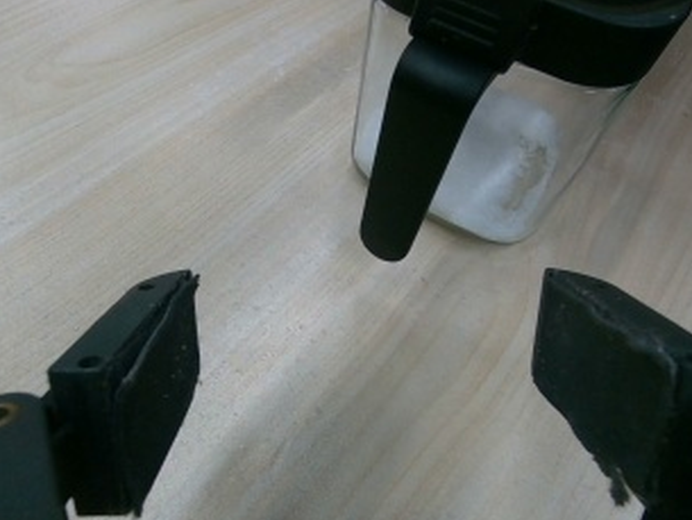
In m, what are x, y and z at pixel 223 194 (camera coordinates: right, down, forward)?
(-0.043, -0.023, 0.173)

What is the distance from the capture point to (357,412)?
13.5cm

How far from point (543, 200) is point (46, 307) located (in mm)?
153

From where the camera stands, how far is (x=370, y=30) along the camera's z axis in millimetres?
141

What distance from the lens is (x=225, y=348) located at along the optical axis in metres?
0.141

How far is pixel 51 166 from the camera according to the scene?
0.172 metres

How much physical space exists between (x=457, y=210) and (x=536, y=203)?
0.079 feet

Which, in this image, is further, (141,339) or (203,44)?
(203,44)

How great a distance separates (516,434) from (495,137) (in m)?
0.082

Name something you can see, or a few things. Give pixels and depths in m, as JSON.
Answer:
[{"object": "jar", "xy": [495, 162], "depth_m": 0.143}]

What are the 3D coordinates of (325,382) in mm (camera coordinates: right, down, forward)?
(-6, 35, 138)

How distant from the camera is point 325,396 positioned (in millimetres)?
136

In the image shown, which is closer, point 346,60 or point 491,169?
point 491,169

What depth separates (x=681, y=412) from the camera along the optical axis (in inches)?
2.68

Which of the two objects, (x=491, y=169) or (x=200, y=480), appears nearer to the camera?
(x=200, y=480)

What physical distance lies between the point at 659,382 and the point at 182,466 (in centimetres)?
10.6

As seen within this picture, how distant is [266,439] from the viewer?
0.420ft

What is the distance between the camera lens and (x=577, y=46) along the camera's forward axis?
4.12 inches
